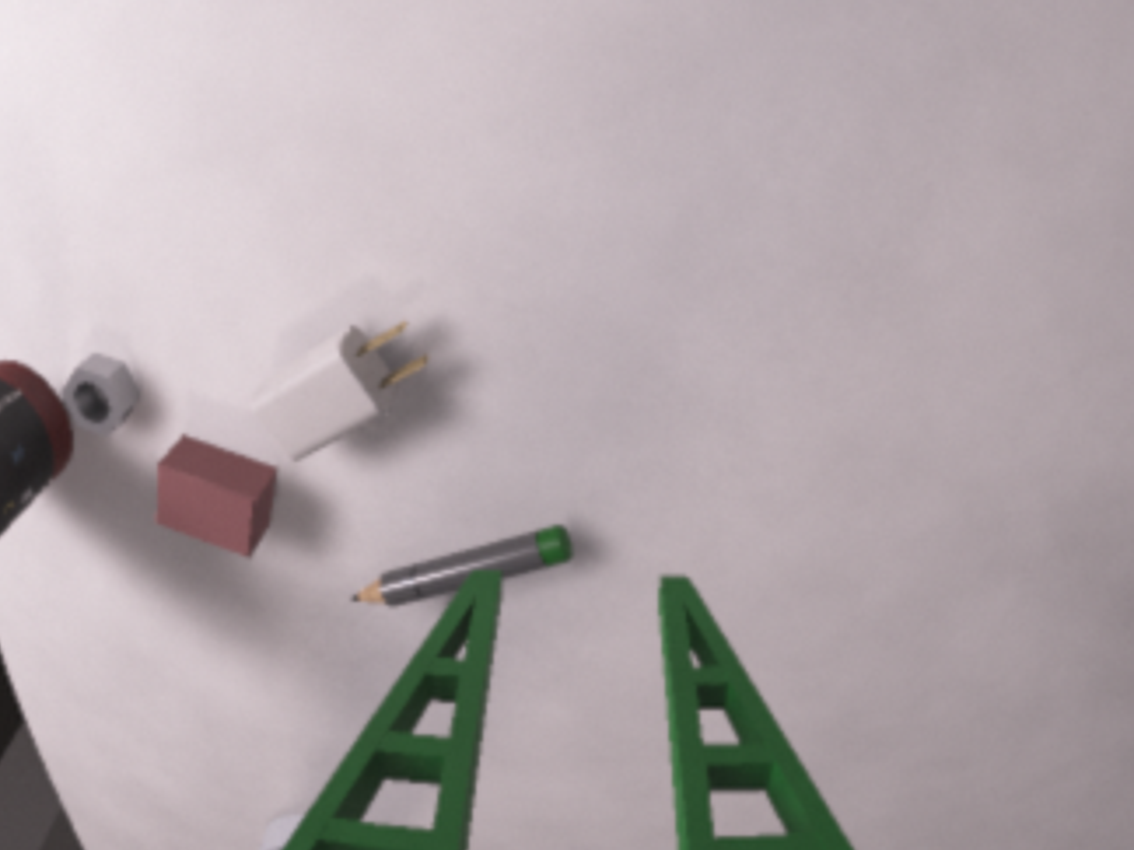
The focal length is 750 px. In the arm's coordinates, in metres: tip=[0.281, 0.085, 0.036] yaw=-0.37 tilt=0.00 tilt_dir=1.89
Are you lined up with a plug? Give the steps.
Plug: at (330, 393)
Where the gripper would land: (589, 308)
Error right in the image ≈ -0.079 m
Error up in the image ≈ -0.021 m
Image right, in the arm's axes = (cos(yaw), sin(yaw)) = (cos(-0.37), sin(-0.37)) = (0.932, -0.362)
Image up, in the arm's axes = (-sin(yaw), cos(yaw)) = (0.362, 0.932)
Move = error right × image right + error up × image up = -0.079 × (0.932, -0.362) + (-0.021) × (0.362, 0.932) = (-0.081, 0.009) m
Target = tip + move = (0.281, 0.085) + (-0.081, 0.009) = (0.200, 0.094) m
Distance to move = √((-0.081)² + 0.009²) = 0.081 m
Lined up (within 0.02 m)? 0.081 ≥ 0.02, so no
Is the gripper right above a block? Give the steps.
Block: at (215, 494)
Where the gripper would land: (589, 308)
Error right in the image ≈ -0.129 m
Error up in the image ≈ -0.061 m
Image right, in the arm's axes = (cos(yaw), sin(yaw)) = (cos(-0.37), sin(-0.37)) = (0.932, -0.362)
Image up, in the arm's axes = (-sin(yaw), cos(yaw)) = (0.362, 0.932)
Move = error right × image right + error up × image up = -0.129 × (0.932, -0.362) + (-0.061) × (0.362, 0.932) = (-0.142, -0.010) m
Target = tip + move = (0.281, 0.085) + (-0.142, -0.010) = (0.139, 0.075) m
Distance to move = √((-0.142)² + (-0.010)²) = 0.142 m
Lined up (within 0.02 m)? 0.142 ≥ 0.02, so no
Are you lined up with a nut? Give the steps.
Nut: at (89, 397)
Where the gripper would land: (589, 308)
Error right in the image ≈ -0.189 m
Error up in the image ≈ -0.033 m
Image right, in the arm's axes = (cos(yaw), sin(yaw)) = (cos(-0.37), sin(-0.37)) = (0.932, -0.362)
Image up, in the arm's axes = (-sin(yaw), cos(yaw)) = (0.362, 0.932)
Move = error right × image right + error up × image up = -0.189 × (0.932, -0.362) + (-0.033) × (0.362, 0.932) = (-0.188, 0.038) m
Target = tip + move = (0.281, 0.085) + (-0.188, 0.038) = (0.093, 0.123) m
Distance to move = √((-0.188)² + 0.038²) = 0.192 m
Lined up (within 0.02 m)? 0.192 ≥ 0.02, so no
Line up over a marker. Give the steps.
Marker: at (456, 564)
Where the gripper would land: (589, 308)
Error right in the image ≈ -0.045 m
Error up in the image ≈ -0.095 m
Image right, in the arm's axes = (cos(yaw), sin(yaw)) = (cos(-0.37), sin(-0.37)) = (0.932, -0.362)
Image up, in the arm's axes = (-sin(yaw), cos(yaw)) = (0.362, 0.932)
Move = error right × image right + error up × image up = -0.045 × (0.932, -0.362) + (-0.095) × (0.362, 0.932) = (-0.076, -0.072) m
Target = tip + move = (0.281, 0.085) + (-0.076, -0.072) = (0.205, 0.013) m
Distance to move = √((-0.076)² + (-0.072)²) = 0.105 m
Lined up before moving (within 0.02 m)? 0.105 ≥ 0.02, so no
